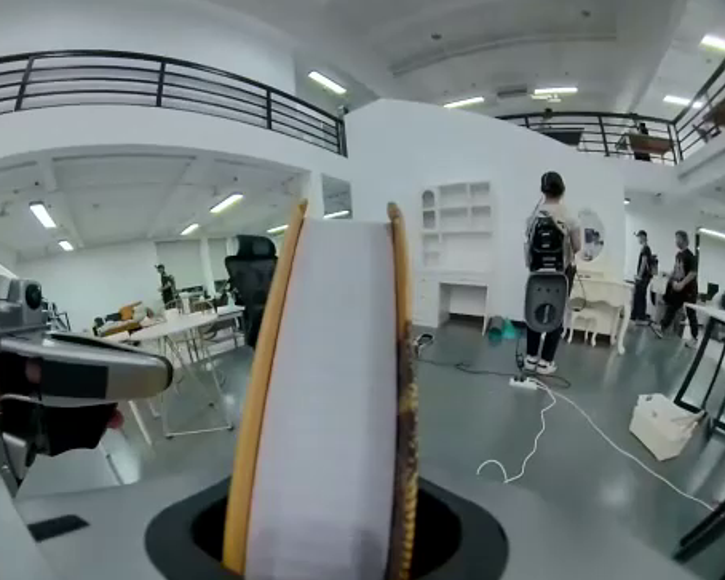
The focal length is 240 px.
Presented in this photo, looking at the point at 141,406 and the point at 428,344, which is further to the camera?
the point at 428,344

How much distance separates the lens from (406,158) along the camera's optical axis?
138.22 inches

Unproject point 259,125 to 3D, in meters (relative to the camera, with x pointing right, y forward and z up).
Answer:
(-1.326, 2.936, 2.322)

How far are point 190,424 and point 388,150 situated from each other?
4182 millimetres

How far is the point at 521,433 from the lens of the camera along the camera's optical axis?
107.3cm

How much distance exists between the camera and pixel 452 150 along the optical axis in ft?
10.30

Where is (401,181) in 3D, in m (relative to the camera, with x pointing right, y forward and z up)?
(0.598, 3.605, 1.632)

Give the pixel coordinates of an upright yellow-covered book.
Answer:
(321, 385)

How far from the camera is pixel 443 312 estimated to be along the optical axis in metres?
3.28

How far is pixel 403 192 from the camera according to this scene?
3.61m

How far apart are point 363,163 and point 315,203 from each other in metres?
1.12

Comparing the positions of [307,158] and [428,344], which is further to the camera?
[307,158]

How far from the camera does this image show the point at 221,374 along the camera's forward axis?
1.85m

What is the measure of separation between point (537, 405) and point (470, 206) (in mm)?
2532

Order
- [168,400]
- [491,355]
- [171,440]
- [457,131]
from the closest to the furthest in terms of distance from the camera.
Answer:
[171,440] → [168,400] → [491,355] → [457,131]

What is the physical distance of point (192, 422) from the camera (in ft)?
3.81

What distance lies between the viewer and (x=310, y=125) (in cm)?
372.4

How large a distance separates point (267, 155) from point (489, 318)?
3608 millimetres
